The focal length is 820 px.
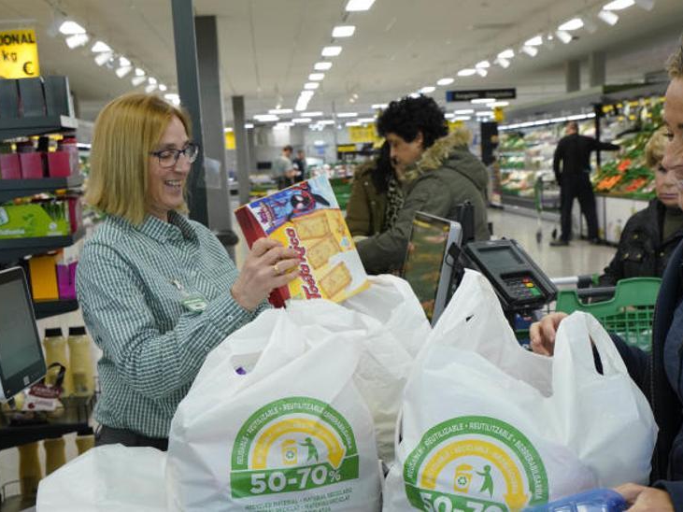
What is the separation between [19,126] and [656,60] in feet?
61.3

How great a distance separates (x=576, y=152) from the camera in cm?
1138

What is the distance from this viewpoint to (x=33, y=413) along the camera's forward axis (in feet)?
11.9

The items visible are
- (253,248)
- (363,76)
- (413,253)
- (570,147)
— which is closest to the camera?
(253,248)

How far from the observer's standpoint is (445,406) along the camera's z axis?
3.89ft

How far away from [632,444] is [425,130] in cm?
282

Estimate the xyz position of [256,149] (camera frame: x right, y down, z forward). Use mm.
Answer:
(-4297, -5376, 41788)

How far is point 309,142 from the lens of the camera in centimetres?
4615

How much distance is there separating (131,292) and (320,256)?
42cm

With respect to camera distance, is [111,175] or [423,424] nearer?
[423,424]

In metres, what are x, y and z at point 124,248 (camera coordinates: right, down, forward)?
(-0.49, -0.02, 1.86)

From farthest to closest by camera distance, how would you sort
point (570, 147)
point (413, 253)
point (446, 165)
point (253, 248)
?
1. point (570, 147)
2. point (446, 165)
3. point (413, 253)
4. point (253, 248)

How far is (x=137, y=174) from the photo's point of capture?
1971 millimetres

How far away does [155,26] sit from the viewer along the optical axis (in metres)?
11.9

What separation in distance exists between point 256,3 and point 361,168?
6800mm

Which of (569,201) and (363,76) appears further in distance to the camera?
(363,76)

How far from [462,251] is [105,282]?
878mm

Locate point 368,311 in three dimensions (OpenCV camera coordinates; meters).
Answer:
(0.06, 0.12, 1.84)

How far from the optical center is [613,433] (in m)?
1.17

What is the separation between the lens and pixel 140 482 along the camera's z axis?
63.7 inches

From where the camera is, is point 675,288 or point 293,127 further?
point 293,127

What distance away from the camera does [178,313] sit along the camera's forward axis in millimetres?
1859

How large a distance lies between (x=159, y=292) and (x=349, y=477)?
2.46 feet
